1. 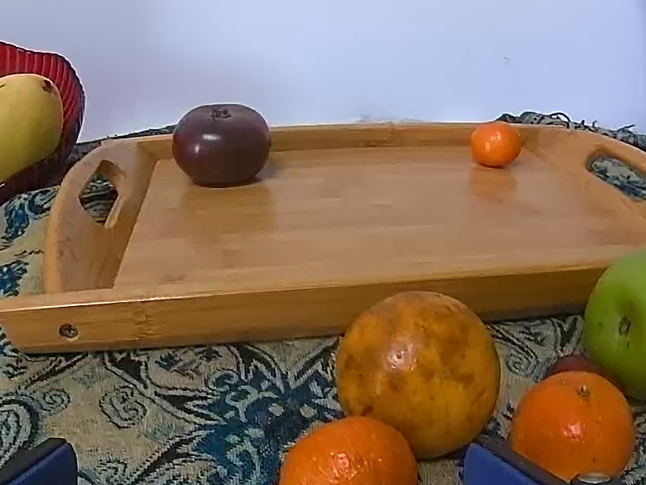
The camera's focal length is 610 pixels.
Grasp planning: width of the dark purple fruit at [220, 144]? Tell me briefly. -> roughly 6.5 centimetres
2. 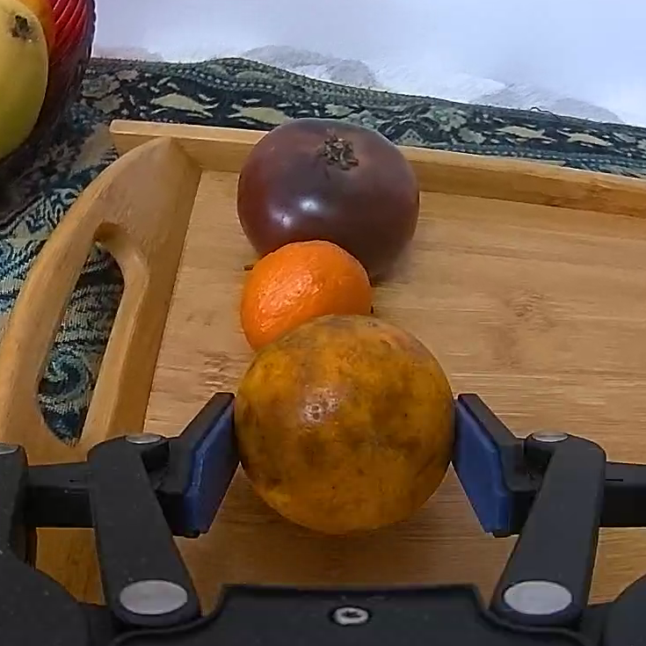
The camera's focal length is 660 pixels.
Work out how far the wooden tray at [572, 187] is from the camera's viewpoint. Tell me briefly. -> About 30.0 centimetres.
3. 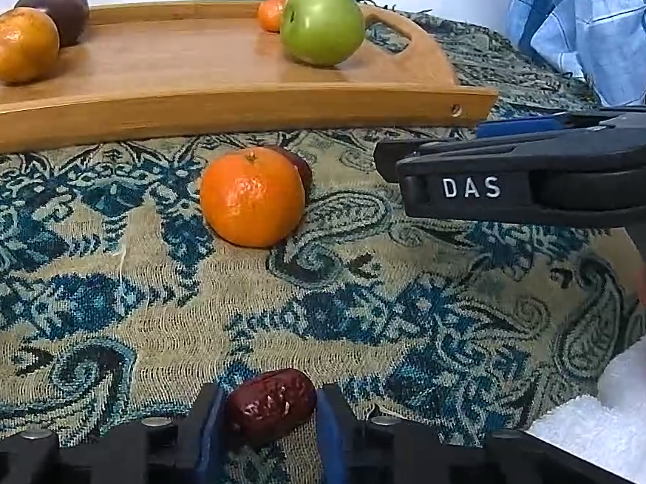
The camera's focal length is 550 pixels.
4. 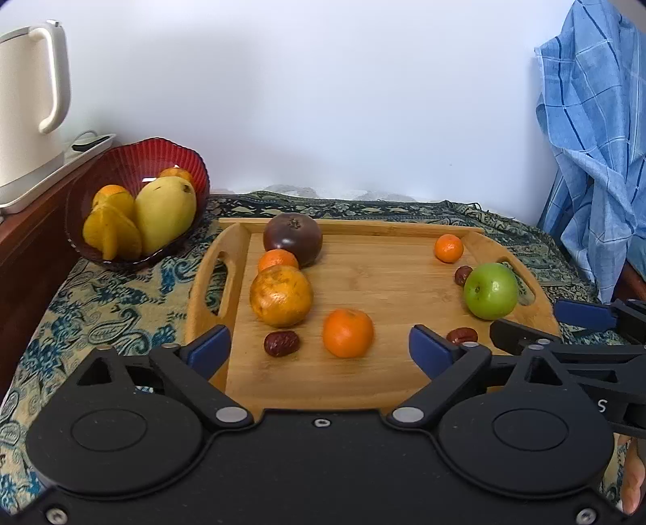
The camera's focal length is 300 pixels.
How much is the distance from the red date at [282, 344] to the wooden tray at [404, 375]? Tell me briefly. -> Roughly 10.3 centimetres in a straight line.
